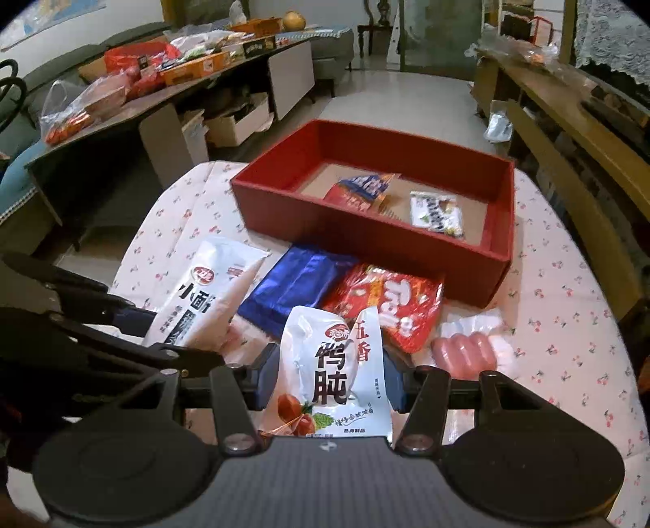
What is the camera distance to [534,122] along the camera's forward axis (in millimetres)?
486

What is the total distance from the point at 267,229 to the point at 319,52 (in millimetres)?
1497

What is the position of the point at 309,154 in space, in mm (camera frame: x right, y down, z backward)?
(-26, -186, -409)

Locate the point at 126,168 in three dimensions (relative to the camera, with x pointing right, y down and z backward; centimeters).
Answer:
(-42.7, -24.3, -50.8)

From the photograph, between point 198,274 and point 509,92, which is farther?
point 509,92

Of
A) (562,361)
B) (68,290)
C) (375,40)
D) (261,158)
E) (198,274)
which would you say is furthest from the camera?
(375,40)

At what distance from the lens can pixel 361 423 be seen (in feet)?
0.401

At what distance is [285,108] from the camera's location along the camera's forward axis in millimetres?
1088

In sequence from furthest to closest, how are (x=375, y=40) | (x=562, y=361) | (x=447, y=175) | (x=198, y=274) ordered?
(x=375, y=40), (x=447, y=175), (x=562, y=361), (x=198, y=274)

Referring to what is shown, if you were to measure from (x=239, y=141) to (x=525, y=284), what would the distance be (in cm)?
86.8

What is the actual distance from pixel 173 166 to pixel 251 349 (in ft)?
1.640

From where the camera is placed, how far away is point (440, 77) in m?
1.909

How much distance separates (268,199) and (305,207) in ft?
0.144

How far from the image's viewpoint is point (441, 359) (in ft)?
0.725

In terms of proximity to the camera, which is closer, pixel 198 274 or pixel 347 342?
pixel 347 342

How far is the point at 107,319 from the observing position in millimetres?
152

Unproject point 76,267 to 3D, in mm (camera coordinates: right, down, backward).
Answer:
(-850, -51, -764)

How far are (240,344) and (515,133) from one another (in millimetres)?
898

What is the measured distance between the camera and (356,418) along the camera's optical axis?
0.124 meters

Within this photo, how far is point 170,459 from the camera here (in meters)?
0.045

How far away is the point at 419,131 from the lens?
115.1cm

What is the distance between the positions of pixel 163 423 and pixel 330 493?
4.1 cm

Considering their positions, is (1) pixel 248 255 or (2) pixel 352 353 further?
(1) pixel 248 255
